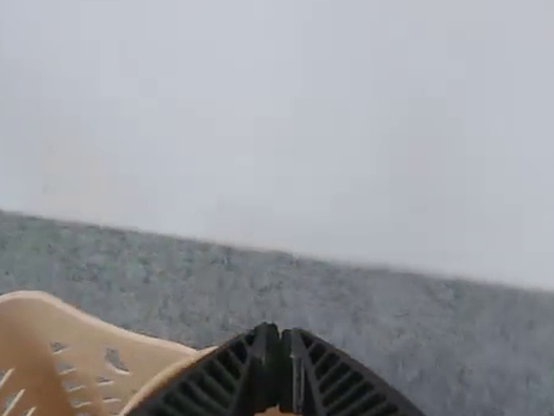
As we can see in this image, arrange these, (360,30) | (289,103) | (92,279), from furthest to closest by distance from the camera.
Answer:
(92,279) → (289,103) → (360,30)

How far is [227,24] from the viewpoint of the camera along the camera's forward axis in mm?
319

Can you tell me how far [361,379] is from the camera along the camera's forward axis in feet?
0.338

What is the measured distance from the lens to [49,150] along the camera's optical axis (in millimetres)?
402

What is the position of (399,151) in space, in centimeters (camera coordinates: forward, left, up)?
(36.8, -8.4, 3.9)

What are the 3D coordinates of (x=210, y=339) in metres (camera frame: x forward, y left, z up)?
(0.361, 0.044, -0.087)

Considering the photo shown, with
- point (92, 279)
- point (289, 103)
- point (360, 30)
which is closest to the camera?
point (360, 30)

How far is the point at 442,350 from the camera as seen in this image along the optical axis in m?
0.372

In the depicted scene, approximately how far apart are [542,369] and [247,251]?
231mm

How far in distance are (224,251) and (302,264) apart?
0.197 ft

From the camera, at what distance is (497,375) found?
36.2 centimetres

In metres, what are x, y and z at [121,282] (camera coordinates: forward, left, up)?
(0.385, 0.107, -0.052)

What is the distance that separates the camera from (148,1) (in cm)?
31.5

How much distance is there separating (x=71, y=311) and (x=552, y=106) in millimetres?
295

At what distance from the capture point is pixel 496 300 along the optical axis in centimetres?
40.8

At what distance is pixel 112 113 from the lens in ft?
1.225

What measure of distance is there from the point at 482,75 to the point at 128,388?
258 millimetres

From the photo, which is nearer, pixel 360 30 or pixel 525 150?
pixel 360 30

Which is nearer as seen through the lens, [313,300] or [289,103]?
[289,103]

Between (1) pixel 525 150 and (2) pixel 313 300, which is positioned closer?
(1) pixel 525 150

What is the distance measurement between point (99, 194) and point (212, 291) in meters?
0.120

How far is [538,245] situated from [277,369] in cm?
36.5

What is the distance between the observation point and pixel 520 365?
1.211ft
